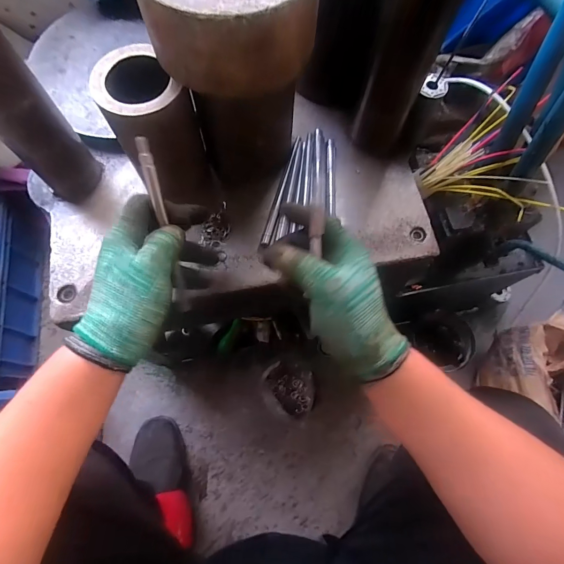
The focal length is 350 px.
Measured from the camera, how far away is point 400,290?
1.948 feet

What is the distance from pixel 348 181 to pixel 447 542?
1.410 ft

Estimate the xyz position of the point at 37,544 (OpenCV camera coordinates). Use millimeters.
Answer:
(-182, 196, 261)

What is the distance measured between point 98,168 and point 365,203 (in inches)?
13.66

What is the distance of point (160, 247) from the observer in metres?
0.282

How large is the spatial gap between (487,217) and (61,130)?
581 mm

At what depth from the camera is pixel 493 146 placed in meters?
0.500

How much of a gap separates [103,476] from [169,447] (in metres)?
0.345

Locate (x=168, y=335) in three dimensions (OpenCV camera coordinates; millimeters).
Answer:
(-257, 120, 792)

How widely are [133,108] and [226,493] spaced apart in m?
0.724

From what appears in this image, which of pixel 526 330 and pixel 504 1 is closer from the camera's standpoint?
pixel 504 1

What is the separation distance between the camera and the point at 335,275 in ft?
0.889

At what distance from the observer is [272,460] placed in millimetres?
747

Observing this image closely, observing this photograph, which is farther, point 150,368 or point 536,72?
point 150,368

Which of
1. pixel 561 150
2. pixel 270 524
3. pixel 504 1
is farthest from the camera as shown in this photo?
pixel 561 150

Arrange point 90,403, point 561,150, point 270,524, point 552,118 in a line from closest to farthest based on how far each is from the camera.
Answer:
point 90,403 < point 552,118 < point 270,524 < point 561,150

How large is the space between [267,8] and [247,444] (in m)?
0.750

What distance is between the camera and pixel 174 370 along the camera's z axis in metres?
0.804

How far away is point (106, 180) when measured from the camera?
0.446 meters

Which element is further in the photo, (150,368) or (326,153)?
(150,368)

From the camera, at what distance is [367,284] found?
0.920 ft

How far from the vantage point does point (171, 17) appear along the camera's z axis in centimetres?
25.0

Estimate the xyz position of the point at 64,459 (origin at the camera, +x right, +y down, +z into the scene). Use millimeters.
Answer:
(-167, 135, 268)
